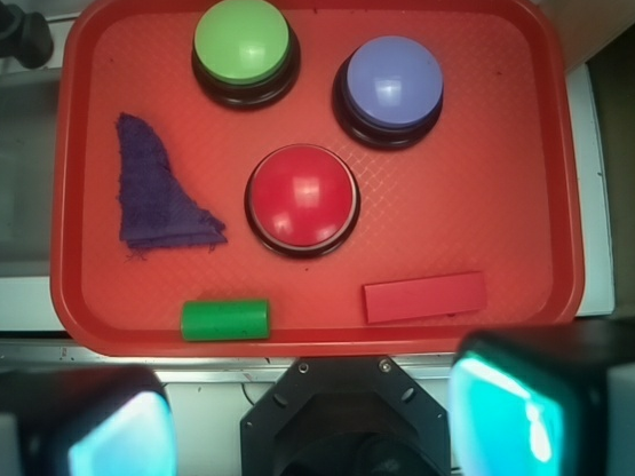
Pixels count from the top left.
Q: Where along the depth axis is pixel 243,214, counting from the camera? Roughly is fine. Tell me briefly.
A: The depth at pixel 243,214 is 297 mm.
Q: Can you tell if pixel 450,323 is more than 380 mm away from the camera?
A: No.
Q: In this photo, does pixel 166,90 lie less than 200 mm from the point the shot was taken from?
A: No.
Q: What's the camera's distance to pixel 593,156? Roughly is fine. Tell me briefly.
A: The range from the camera to pixel 593,156 is 315 mm.
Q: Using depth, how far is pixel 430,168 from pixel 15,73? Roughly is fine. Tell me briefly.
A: As the crow flies, pixel 430,168 to pixel 15,73 is 369 mm.
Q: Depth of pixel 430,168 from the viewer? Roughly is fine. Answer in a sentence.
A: Seen from the camera, pixel 430,168 lies at a depth of 304 mm.
